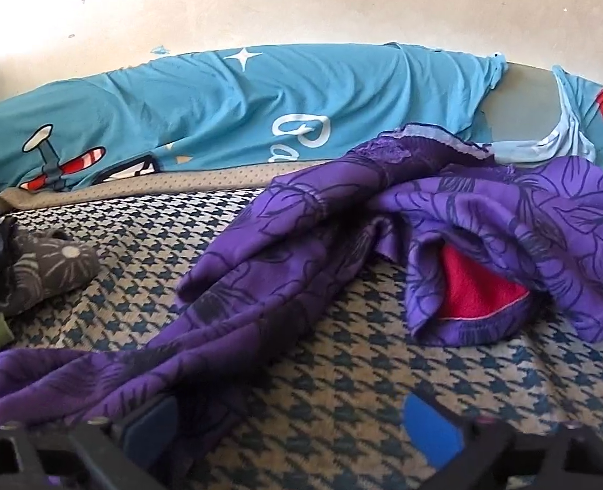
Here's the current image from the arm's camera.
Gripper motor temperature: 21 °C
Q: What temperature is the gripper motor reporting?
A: 21 °C
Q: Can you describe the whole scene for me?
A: A crumpled purple garment with a dark floral pattern lies across a surface covered in houndstooth fabric. Behind it, a light blue printed cloth is stretched over a long padded edge in front of a pale wall. A dark patterned piece of fabric sits at the left, and two gripper fingers with blue pads reach in from the bottom.
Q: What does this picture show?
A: It shows a rumpled purple patterned garment lying on houndstooth fabric, with a robot gripper in front of it.
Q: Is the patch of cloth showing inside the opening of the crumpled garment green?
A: No, it's red.
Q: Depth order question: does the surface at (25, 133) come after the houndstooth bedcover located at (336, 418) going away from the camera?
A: yes
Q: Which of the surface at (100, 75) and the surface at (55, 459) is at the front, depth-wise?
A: surface at (55, 459)
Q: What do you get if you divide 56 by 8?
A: Dividing 56 by 8 gives 7.
